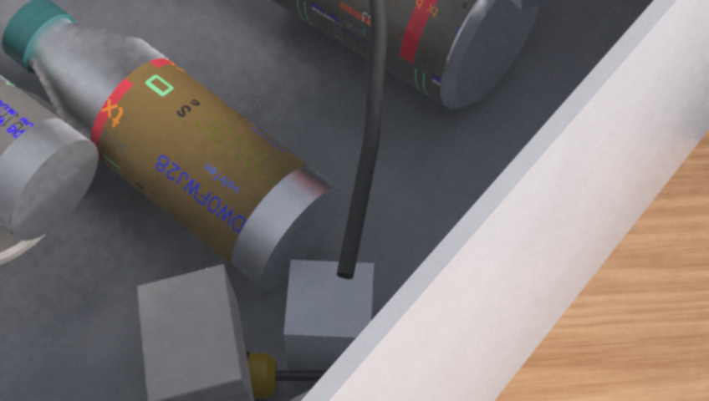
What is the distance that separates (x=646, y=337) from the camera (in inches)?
19.84

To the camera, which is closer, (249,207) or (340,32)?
(249,207)

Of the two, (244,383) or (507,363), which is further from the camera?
(507,363)

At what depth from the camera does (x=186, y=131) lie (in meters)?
0.486

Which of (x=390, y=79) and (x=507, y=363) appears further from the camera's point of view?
(x=390, y=79)

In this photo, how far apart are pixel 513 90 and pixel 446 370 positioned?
20.9 centimetres

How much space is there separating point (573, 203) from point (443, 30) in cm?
12.5

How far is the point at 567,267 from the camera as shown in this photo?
46.4 centimetres

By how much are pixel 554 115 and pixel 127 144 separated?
0.202 meters

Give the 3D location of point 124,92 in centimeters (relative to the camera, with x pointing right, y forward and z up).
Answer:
(-9.1, 49.3, 4.3)

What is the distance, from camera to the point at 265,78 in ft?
1.886

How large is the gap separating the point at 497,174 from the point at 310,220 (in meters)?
0.099

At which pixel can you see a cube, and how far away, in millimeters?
(324, 312), 472 millimeters

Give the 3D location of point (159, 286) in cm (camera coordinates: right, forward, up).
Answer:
(-7.4, 47.1, -3.2)

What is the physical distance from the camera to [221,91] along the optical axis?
57.1cm

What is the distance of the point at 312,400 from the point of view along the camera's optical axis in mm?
307

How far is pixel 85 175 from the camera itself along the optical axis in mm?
496

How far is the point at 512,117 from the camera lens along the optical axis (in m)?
0.561
